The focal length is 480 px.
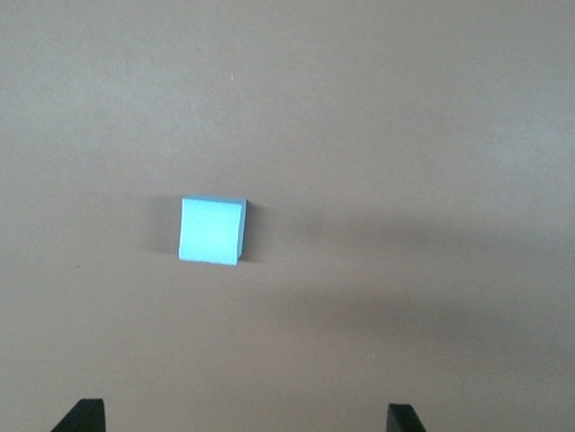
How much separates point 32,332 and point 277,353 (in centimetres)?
28.4

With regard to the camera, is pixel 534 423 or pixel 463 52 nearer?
pixel 463 52

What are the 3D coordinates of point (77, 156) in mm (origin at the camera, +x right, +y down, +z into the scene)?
(-229, -65, 520)

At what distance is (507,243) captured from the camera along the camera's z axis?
1.745ft

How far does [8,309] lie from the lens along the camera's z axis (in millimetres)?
534

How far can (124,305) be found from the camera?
1.754 feet

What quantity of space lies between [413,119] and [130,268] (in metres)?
0.351

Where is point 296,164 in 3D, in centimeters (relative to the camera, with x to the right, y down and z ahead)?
(1.0, -5.5, 52.3)

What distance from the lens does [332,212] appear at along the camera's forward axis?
0.528 meters

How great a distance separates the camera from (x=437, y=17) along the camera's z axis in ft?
1.674

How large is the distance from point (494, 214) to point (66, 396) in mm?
534

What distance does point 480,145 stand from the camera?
52.2 cm

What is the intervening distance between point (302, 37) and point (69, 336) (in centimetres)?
42.1

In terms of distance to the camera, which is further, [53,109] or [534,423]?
[534,423]

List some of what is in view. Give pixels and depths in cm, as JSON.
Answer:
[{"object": "blue block", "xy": [214, 232], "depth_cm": 46.8}]

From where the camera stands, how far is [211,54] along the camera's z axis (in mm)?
512

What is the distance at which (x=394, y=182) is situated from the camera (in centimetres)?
52.5
